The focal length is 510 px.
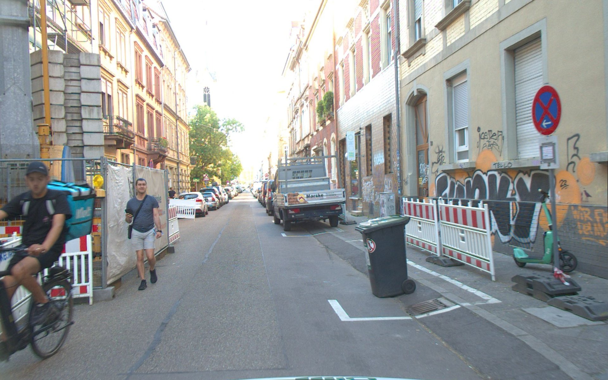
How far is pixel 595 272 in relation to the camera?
726 centimetres

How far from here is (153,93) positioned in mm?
37584

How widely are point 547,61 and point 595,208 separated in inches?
103

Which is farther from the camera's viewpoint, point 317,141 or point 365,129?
point 317,141

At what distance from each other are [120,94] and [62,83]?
1853 centimetres

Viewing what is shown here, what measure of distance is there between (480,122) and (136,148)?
2507 cm

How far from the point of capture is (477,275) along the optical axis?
7.73m

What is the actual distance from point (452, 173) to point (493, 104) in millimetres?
2555

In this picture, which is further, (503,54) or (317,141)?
(317,141)

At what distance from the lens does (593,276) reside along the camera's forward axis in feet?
23.2

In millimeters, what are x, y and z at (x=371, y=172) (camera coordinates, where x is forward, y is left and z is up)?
(21734, -2649, 588)

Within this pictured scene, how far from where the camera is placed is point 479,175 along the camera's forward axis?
36.6 feet

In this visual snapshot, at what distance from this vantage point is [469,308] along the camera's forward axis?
5974 millimetres

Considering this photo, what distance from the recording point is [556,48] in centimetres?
826

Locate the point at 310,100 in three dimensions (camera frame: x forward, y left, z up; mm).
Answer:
(39221, -88, 6285)

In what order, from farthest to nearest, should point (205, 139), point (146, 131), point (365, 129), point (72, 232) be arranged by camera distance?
point (205, 139), point (146, 131), point (365, 129), point (72, 232)

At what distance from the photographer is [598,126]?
7.31 metres

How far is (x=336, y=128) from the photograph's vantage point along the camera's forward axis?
2849 cm

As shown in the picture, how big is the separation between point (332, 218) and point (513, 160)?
9.90 meters

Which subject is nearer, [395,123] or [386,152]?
[395,123]

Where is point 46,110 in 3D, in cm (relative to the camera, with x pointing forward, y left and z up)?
(1097, 564, 155)

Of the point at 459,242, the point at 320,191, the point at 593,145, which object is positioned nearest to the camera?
the point at 593,145

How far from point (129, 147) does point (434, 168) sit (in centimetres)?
1890
